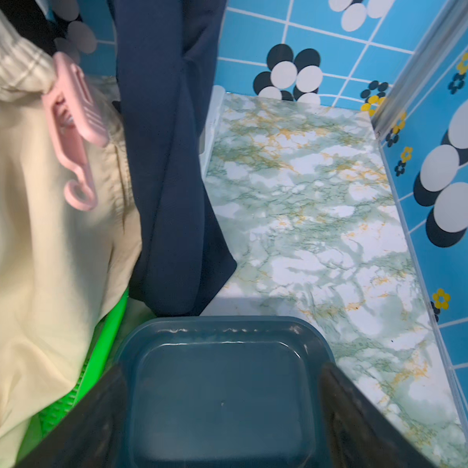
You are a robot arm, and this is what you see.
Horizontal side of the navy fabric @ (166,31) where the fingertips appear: right
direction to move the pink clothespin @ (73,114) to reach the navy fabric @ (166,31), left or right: right
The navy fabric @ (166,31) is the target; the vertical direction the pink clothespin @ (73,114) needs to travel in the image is up.
